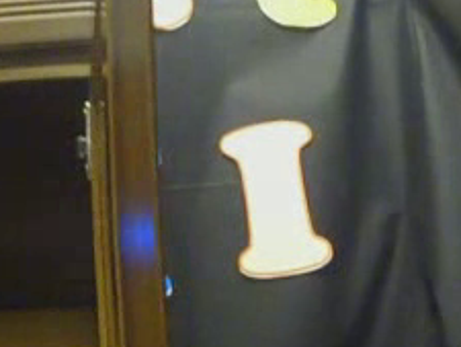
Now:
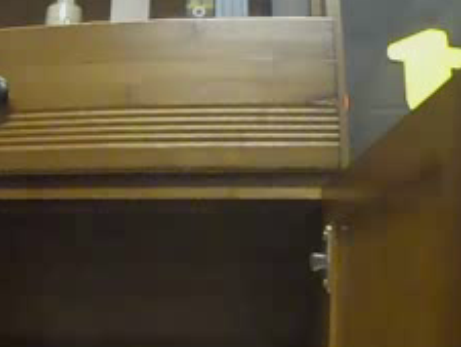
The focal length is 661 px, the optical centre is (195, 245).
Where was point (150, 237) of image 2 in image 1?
out of view
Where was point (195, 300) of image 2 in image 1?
[5, 216]
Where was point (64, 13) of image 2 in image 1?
out of view
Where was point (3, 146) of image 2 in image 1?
out of view
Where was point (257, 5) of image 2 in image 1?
out of view
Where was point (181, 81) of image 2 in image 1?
out of view
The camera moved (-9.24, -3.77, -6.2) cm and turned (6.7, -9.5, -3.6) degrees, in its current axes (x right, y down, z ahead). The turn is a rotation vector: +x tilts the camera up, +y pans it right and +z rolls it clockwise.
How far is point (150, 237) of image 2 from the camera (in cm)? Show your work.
Match in image 1: out of view, so can't triangulate
Estimated depth ≈ 82.0 cm
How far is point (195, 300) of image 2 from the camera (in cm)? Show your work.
Match in image 1: (5, 216)
Lens distortion: too large to triangulate
Estimated depth ≈ 81.3 cm
